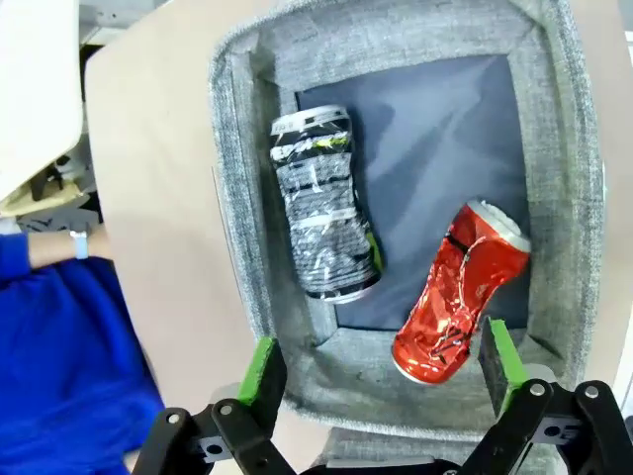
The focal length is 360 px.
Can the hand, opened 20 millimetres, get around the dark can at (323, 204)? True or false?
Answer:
false
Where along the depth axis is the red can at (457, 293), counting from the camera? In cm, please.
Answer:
In this image, the depth of the red can at (457, 293) is roughly 21.6 centimetres.
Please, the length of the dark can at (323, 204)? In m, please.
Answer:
The real-world length of the dark can at (323, 204) comes to approximately 0.134 metres.
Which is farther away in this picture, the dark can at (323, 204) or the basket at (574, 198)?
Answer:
Between the dark can at (323, 204) and the basket at (574, 198), the object deeper in the scene is the dark can.
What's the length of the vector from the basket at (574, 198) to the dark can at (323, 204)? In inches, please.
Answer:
In the real scene, the basket at (574, 198) and the dark can at (323, 204) are separated by 6.2 inches, point to point.
